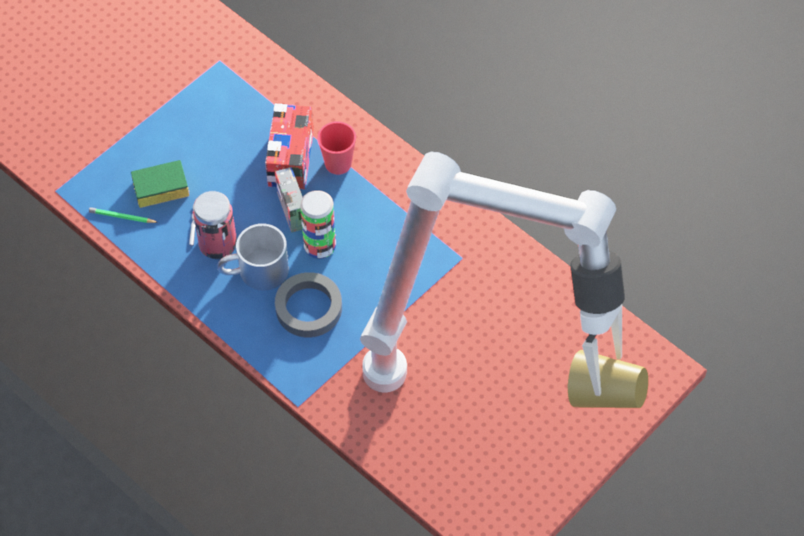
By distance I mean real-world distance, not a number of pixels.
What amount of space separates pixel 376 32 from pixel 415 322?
153.5 centimetres

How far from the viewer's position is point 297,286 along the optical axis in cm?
317.7

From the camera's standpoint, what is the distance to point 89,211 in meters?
3.266

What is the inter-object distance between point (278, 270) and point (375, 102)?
4.442 ft

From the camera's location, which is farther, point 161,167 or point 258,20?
point 258,20

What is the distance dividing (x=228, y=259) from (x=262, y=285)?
0.076 metres

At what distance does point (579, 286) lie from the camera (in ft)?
8.799

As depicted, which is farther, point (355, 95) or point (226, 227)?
point (355, 95)

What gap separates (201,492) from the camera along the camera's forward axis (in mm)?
3953

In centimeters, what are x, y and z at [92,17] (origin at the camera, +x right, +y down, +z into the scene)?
(-55.8, -45.2, 348.7)

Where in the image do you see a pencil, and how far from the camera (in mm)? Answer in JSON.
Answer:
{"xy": [121, 215], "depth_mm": 3259}

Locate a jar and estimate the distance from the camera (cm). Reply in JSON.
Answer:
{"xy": [214, 224], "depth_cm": 313.0}

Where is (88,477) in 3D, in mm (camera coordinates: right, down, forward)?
(-436, 292, 2689)

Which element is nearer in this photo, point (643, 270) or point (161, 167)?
point (161, 167)

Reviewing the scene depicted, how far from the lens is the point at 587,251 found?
2.659 metres

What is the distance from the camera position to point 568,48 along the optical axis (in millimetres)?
4524

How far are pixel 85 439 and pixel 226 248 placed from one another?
647 millimetres

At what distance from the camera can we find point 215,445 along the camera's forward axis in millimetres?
4007

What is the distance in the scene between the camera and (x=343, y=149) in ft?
10.883
